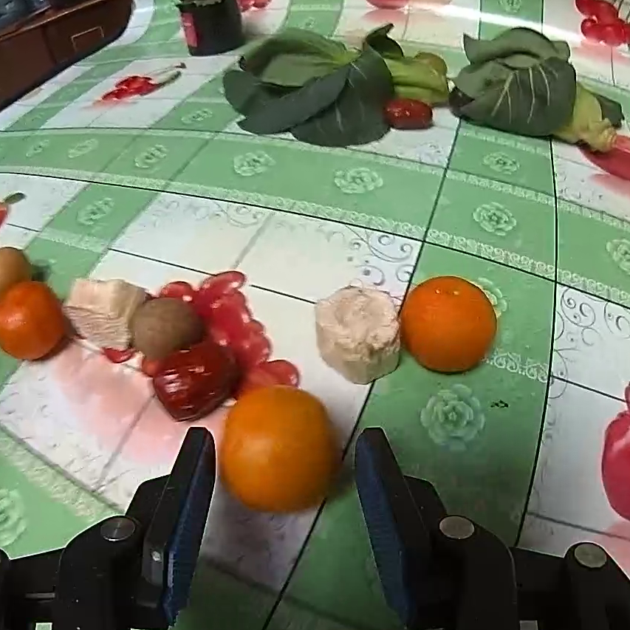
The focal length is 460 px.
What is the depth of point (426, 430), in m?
0.13
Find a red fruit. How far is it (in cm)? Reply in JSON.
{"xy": [628, 433], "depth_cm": 11.8}
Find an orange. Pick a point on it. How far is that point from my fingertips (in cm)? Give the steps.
Where the fingertips would meet: at (281, 453), depth ≈ 12.9 cm
Orange: at (448, 317), depth ≈ 12.9 cm
Forward = object depth - fingertip depth = 12.9 - 12.9 = 0.0 cm
Right of the fingertips ≈ 5.0 cm
Down from the fingertips ≈ -4.0 cm
Straight-line distance = √(forward² + right² + down²) = √(0.0² + 5.0² + (-4.0)²) = 6.4 cm
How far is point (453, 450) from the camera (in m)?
0.13
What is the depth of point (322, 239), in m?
0.19
